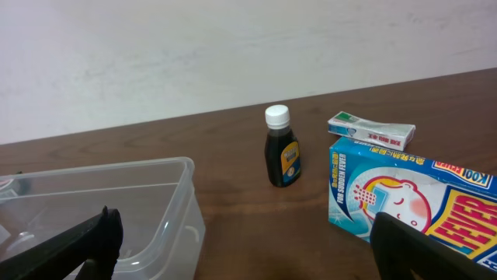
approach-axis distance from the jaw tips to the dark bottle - 21.8 centimetres
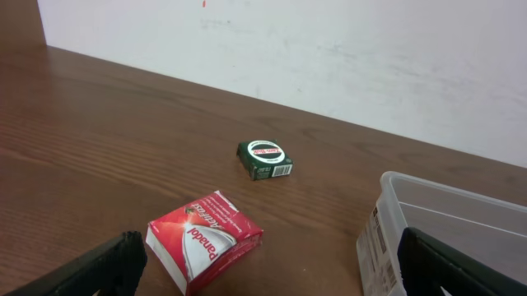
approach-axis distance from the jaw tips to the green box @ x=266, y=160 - 25.9 centimetres
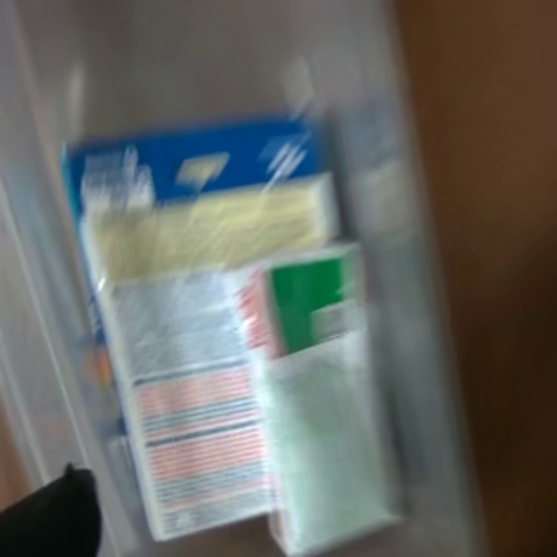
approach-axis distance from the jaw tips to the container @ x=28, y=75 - 18.6 centimetres
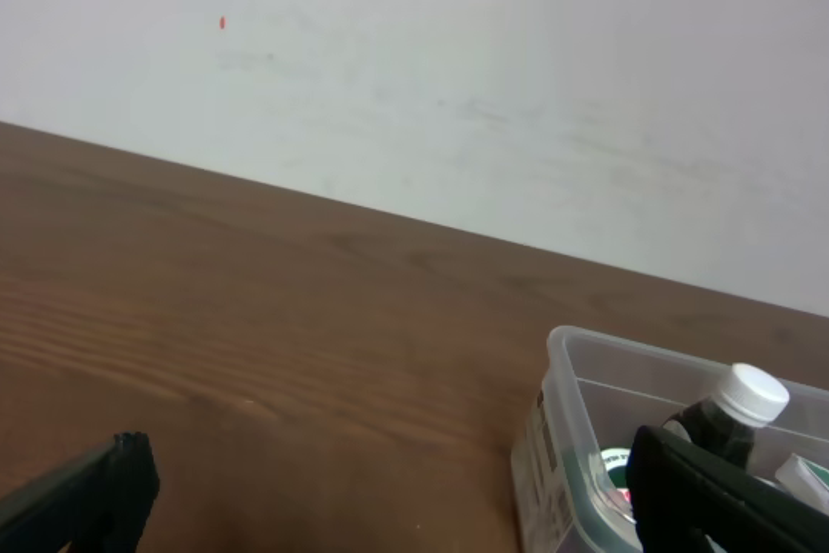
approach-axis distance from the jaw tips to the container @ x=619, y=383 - 17.3 centimetres
